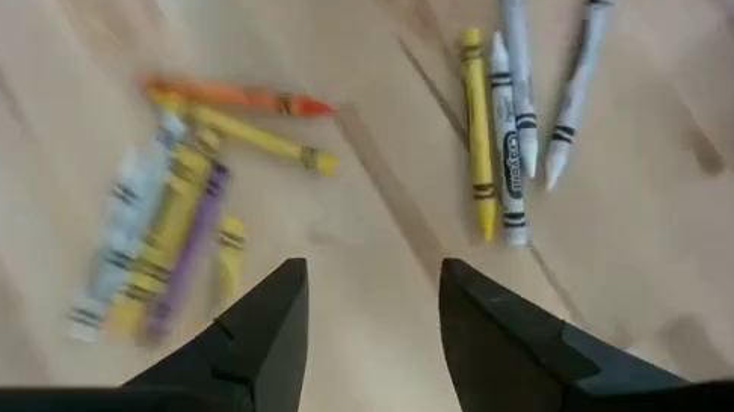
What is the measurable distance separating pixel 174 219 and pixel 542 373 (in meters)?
0.192

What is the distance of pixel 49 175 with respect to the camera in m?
0.231

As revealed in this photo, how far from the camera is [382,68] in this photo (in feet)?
0.734

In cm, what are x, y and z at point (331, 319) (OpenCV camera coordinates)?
(-1.6, 5.1, 22.0)

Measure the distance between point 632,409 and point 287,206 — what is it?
18.5cm

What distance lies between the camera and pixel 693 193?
0.213 m

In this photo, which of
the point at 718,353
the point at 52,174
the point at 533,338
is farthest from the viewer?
the point at 52,174

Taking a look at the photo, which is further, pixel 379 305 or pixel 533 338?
pixel 379 305

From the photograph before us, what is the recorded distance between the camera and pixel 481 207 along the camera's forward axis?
0.697ft

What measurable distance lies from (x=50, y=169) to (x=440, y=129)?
0.620ft

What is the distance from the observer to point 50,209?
0.230 meters

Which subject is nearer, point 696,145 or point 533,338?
point 533,338

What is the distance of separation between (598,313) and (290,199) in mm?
142

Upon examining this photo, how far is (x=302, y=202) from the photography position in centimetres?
22.3

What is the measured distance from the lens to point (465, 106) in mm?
220

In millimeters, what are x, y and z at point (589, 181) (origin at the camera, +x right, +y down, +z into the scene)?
(95, -10, 216)

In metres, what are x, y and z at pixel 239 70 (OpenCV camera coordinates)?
(-0.060, -0.064, 0.228)

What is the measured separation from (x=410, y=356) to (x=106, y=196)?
0.161m

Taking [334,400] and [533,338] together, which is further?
[334,400]

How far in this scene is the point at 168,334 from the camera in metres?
0.223

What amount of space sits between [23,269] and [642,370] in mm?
262

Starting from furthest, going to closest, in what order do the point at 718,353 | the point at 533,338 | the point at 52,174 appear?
the point at 52,174, the point at 718,353, the point at 533,338

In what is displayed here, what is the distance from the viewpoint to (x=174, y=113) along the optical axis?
0.225 metres
